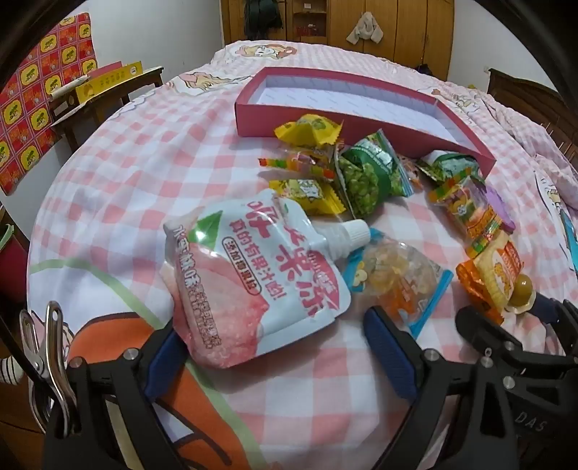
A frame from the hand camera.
Operator: Please report the distance between the lens and the spot at 261,225.
a. 89 millimeters
b. 32 millimeters
c. 53 millimeters
d. 19 millimeters
Robot: a
Operator: Estimate how far from the lens the spot at 313,364 is.
a. 45 millimeters
b. 86 millimeters
c. 167 millimeters
Robot: b
Operator: Which lies at a shorter distance from the camera: the spot at 194,162 or the spot at 169,75?
a. the spot at 169,75
b. the spot at 194,162
Robot: b
Operator: The spot at 457,171 is less than 90 millimeters from camera, true?
a. No
b. Yes
Robot: a
Operator: which is deeper the spot at 158,88 or the spot at 369,345
a. the spot at 369,345
b. the spot at 158,88
Robot: b
